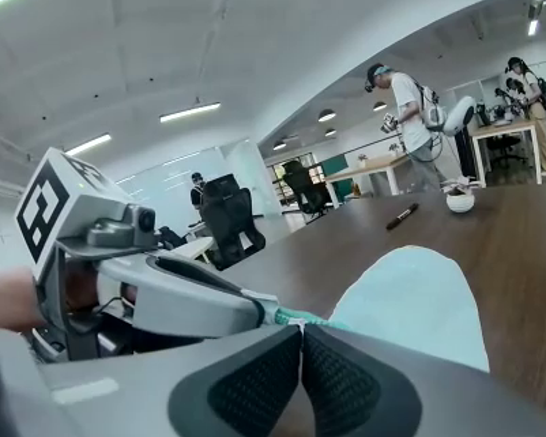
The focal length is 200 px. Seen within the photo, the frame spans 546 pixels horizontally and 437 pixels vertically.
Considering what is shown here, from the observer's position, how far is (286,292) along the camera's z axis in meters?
0.379

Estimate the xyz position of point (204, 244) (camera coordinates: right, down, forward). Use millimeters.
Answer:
(-481, 180, 1431)

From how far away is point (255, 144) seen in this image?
5.143 metres

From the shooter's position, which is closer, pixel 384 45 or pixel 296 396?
pixel 296 396

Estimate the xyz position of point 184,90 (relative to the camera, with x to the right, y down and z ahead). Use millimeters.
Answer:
(-1979, -2753, 3980)

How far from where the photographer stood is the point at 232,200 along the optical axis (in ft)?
5.862

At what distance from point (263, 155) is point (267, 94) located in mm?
1557

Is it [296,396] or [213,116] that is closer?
[296,396]

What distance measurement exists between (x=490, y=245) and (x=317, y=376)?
336mm

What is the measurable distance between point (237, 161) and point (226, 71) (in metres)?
2.092

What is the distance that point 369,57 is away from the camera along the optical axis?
2103 millimetres

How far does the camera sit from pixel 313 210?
2.974 m

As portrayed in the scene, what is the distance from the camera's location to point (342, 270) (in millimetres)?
366

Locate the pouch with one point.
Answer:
[415,302]

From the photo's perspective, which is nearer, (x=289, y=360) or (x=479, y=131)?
(x=289, y=360)

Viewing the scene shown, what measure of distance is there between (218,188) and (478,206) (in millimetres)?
1680

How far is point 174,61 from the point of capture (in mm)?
3060

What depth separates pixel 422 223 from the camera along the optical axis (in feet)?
1.248
